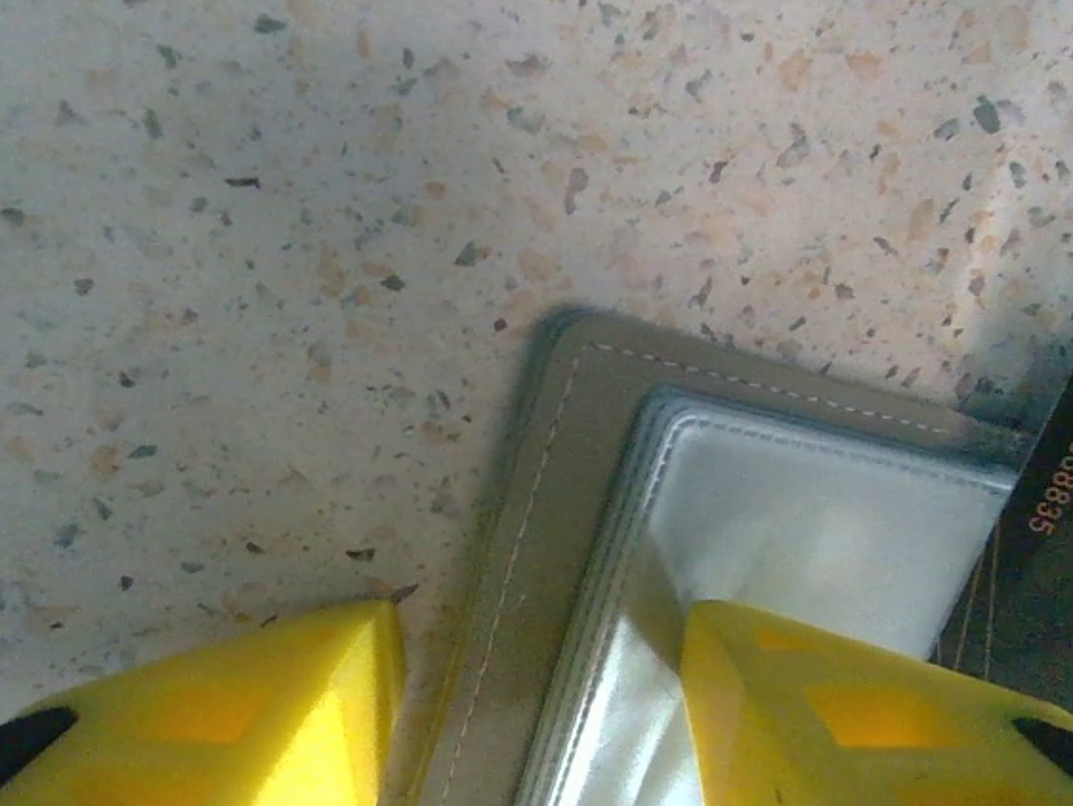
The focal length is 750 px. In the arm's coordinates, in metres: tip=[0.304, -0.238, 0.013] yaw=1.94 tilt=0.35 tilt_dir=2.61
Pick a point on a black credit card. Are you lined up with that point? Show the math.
Black credit card: pixel (1070, 537)
Where the gripper would land: (531, 625)
Offset right in the image ≈ 0.065 m
Offset up in the image ≈ 0.012 m
Image right, in the arm's axes = (cos(yaw), sin(yaw)) = (cos(1.94), sin(1.94)) = (-0.361, 0.933)
Image up, in the arm's axes = (-sin(yaw), cos(yaw)) = (-0.933, -0.361)
Move = offset right * image right + offset up * image up = 0.065 * (-0.361, 0.933) + 0.012 * (-0.933, -0.361) = (-0.035, 0.056) m
Target = tip + move = (0.304, -0.238) + (-0.035, 0.056) = (0.269, -0.182) m
Length of the move = sqrt((-0.035)^2 + 0.056^2) = 0.066 m
Lined up (within 0.02 m)? 0.066 >= 0.02, so no
